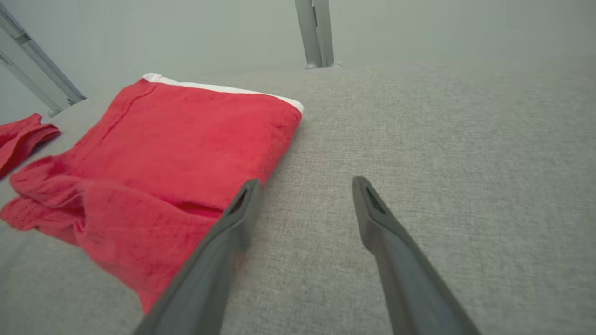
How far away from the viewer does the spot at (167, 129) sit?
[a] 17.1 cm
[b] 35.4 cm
[a]
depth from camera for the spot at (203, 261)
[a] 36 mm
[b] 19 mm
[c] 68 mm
[c]
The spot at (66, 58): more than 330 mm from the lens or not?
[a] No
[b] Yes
[b]
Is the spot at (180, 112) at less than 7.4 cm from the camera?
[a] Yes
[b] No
[b]
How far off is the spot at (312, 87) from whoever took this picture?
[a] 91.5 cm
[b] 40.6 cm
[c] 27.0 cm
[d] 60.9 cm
[c]
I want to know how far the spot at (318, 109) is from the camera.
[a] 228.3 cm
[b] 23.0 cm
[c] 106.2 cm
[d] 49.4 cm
[b]
